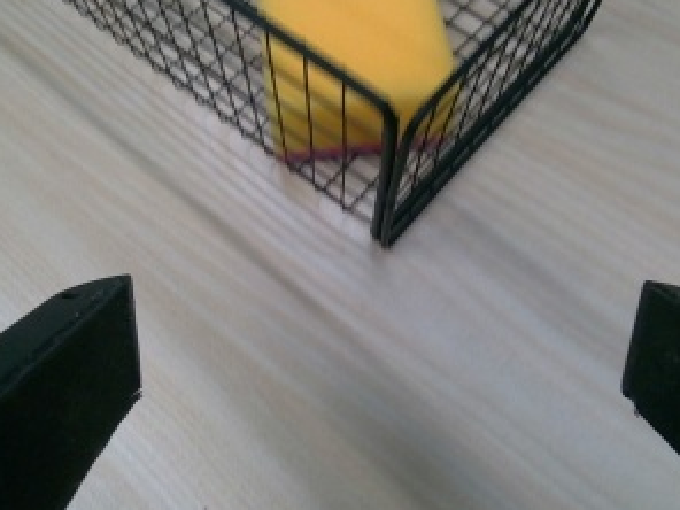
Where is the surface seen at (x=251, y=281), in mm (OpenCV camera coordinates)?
(-32, 10, 182)

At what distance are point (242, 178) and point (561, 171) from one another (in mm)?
127

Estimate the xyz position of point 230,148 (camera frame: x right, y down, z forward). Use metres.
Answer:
(-0.044, -0.044, 0.203)

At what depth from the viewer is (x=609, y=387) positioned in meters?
0.169

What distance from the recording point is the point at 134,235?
7.42 inches

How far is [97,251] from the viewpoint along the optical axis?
0.610 feet

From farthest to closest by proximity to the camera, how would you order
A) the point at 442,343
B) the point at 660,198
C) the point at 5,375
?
the point at 660,198 → the point at 442,343 → the point at 5,375

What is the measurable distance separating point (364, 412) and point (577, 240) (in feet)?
0.337

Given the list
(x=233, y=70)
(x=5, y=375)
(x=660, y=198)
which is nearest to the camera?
(x=5, y=375)

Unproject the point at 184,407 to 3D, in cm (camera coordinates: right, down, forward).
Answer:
(-5.2, 5.1, 16.5)

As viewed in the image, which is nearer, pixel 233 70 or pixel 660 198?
pixel 660 198

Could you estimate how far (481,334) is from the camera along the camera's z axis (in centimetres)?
17.5

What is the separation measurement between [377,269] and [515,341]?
0.054m

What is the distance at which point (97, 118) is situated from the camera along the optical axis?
20.8 centimetres

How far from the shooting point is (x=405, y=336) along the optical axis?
175 mm

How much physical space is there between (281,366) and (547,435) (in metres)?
0.090

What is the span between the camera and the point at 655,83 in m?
0.219

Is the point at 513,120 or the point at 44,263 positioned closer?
the point at 44,263

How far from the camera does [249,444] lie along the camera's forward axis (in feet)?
0.529

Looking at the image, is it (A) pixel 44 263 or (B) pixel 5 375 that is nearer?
(B) pixel 5 375

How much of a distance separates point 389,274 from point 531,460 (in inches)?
3.01

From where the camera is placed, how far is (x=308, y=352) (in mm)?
172

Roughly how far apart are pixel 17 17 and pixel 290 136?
0.154m
